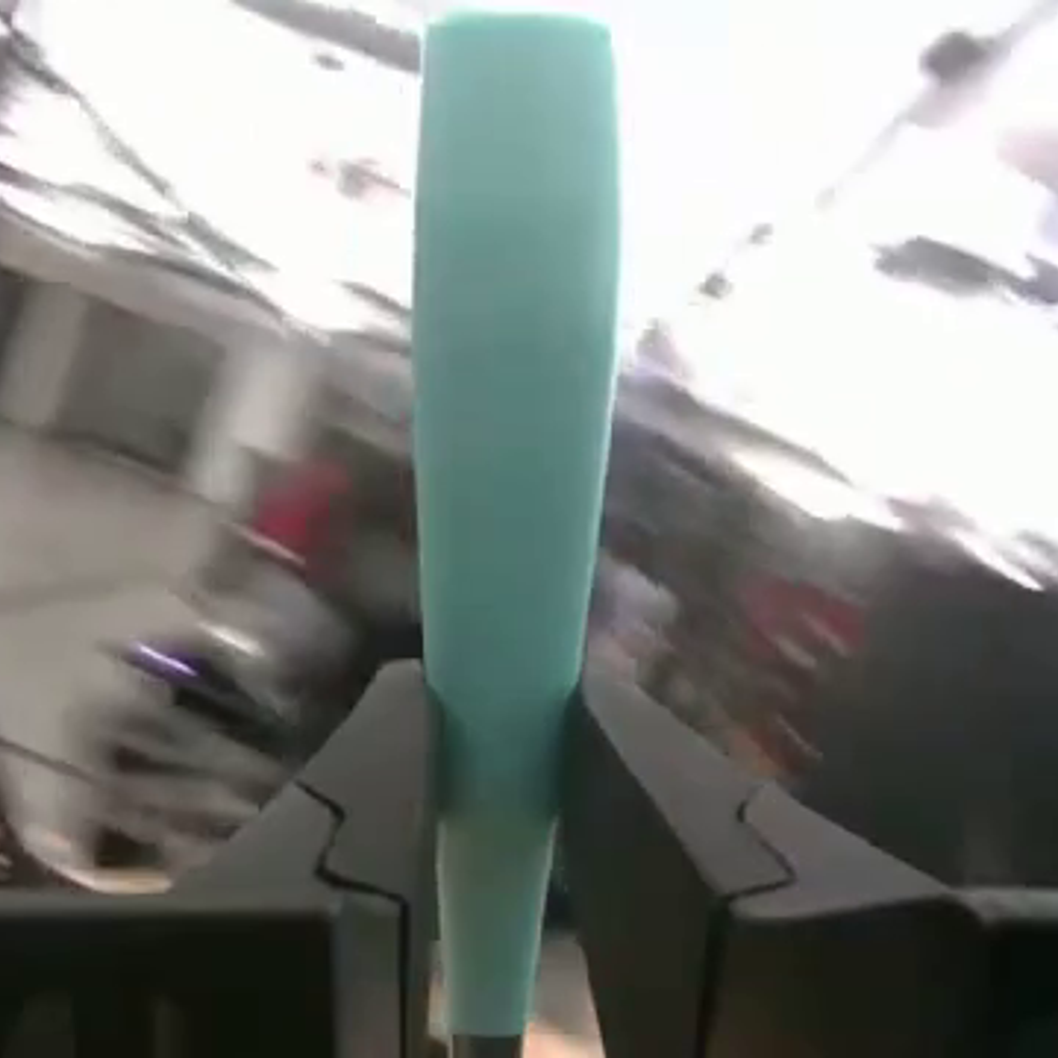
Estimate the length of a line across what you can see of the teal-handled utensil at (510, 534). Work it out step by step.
Real size ≈ 1.7 cm
Edges: (418, 531), (597, 538)
Apparent size = sqrt((597 - 418)^2 + (538 - 531)^2) = 179 px
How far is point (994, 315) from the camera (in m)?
3.11
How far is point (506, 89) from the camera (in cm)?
7.6
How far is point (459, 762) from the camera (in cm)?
9.6
